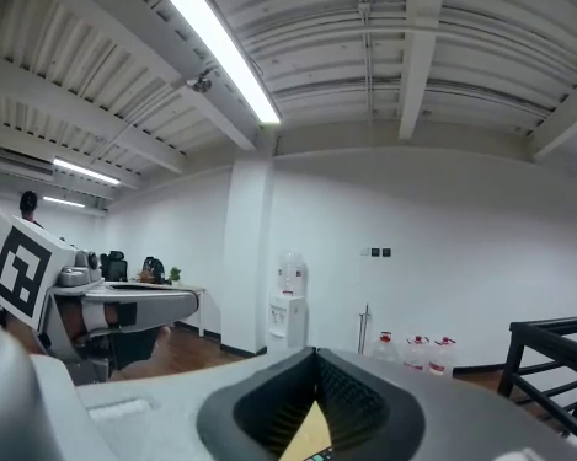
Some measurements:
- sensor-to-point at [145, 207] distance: 3.43m.
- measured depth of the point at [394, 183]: 1.74m.
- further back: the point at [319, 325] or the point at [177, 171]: The point at [177, 171].
